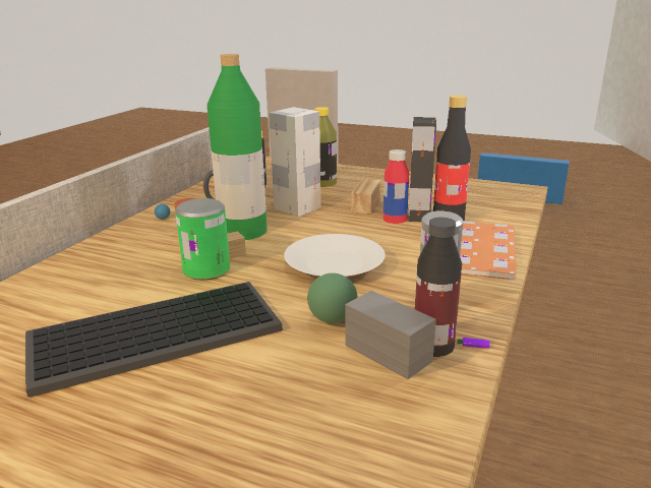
**Question:** How far does the block at (390, 333) lie from the point of view of this shot? Give it in cm. Return JSON.
**Answer:** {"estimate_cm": 65.6}

**Question:** How far does point (458, 232) lie from the point of view of this shot? Give it in cm. Return JSON.
**Answer:** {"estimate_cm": 73.7}

**Question:** How far does the box at (422, 167) lie from the point of view of this shot? Give it in cm. Return JSON.
**Answer:** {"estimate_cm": 105.0}

